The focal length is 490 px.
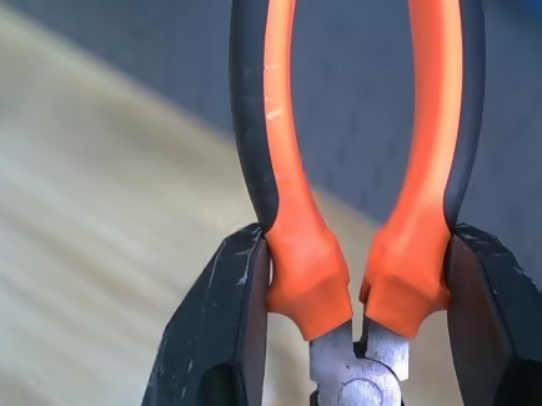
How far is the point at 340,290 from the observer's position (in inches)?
4.17

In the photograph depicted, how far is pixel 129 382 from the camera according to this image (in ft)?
0.738

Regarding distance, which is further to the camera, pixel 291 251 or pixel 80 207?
pixel 80 207

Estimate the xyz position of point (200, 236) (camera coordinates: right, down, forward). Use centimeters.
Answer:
(-3.9, 1.9, 27.8)

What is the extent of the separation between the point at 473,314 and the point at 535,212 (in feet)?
0.547

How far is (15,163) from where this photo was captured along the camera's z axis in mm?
290

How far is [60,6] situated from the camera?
327 millimetres

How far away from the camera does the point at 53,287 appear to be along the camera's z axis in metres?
0.248

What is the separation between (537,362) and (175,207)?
9.28 inches

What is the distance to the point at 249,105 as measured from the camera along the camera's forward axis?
105 mm

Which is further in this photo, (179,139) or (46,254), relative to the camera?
(179,139)

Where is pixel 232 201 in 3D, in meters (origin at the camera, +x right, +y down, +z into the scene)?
(-0.022, -0.001, 0.296)

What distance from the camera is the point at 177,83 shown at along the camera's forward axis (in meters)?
0.311

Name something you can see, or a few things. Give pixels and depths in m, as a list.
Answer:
- pliers [311,275]: 0.105 m

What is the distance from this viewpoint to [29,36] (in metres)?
0.358

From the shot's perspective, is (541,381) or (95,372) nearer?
(541,381)

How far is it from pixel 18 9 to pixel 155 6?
0.434 feet

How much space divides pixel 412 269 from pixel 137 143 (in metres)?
0.243
